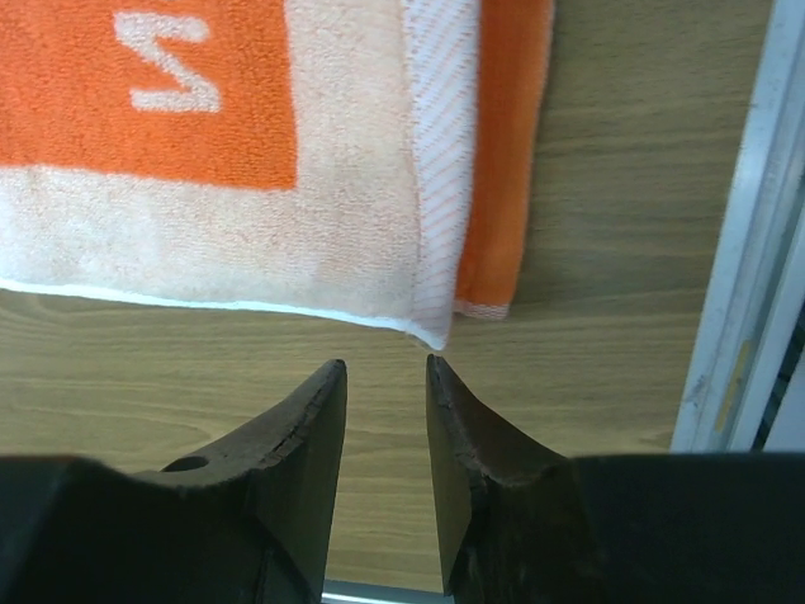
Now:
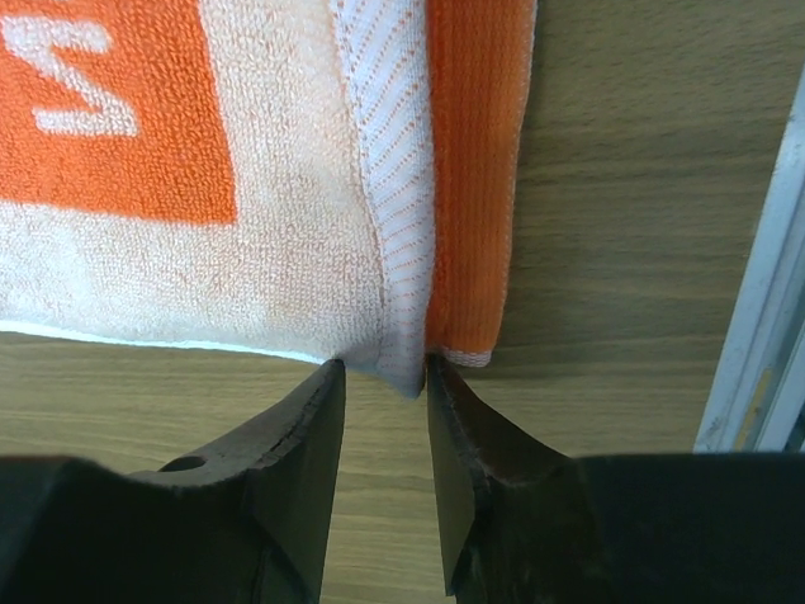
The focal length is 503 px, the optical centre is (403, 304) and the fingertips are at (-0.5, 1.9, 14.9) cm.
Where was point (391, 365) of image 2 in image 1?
[421, 319]
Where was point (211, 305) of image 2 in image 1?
[268, 262]
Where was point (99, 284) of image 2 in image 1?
[167, 246]
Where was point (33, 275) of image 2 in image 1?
[106, 240]
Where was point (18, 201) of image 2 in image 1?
[103, 171]
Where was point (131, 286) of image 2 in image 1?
[196, 246]
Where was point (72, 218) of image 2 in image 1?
[151, 186]
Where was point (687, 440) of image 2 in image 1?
[676, 391]
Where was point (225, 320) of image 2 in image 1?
[278, 276]
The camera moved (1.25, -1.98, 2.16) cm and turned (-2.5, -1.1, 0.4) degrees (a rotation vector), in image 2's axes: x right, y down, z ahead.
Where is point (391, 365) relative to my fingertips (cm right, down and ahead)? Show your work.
In image 1: (421, 319)
Lens distortion: small
Without the rotation = (421, 319) rotated by (2.5, 1.1, -0.4) degrees = (431, 297)
Parallax in y = 297 - 365 = -68 px
Pixels from centre = 297 - 304 = -7 px
Depth = (focal length · move down - pixels from centre · move ahead) / parallax = (503 · (-1.98) - (-7) · 2.16) / (-68) = (-995.94 - (-15.12)) / (-68) = -980.82 / (-68) = 14.4 cm
Right of the camera = (x - centre x) · depth / focal length = (391 - 403) · 14.4 / 503 = -0.3 cm
Down from the camera = (y - centre y) · depth / focal length = (365 - 304) · 14.4 / 503 = 1.7 cm
Offset = (right, down, depth) - fingertips = (-0.3, 1.7, 14.4) - (-0.5, 1.9, 14.9) = (0.2, -0.2, -0.5) cm
Would closing now pinch that exact spot? yes
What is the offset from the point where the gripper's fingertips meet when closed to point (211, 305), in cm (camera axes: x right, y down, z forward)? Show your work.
In image 1: (268, 262)
Lens distortion: small
Without the rotation = (268, 262) rotated by (2.5, 1.1, -0.4) degrees = (277, 241)
Parallax in x = 277 - 211 = 66 px
Pixels from centre = 277 - 403 = -126 px
Depth = (focal length · move right - pixels from centre · move ahead) / parallax = (503 · 1.25 - (-126) · 2.16) / 66 = (628.75 - (-272.16)) / 66 = 900.91 / 66 = 13.7 cm
Right of the camera = (x - centre x) · depth / focal length = (211 - 403) · 13.7 / 503 = -5.2 cm
Down from the camera = (y - centre y) · depth / focal length = (305 - 304) · 13.7 / 503 = 0.0 cm
Offset = (right, down, depth) - fingertips = (-5.2, 0.0, 13.7) - (-0.5, 1.9, 14.9) = (-4.7, -1.9, -1.2) cm
Would closing now pinch that exact spot? no
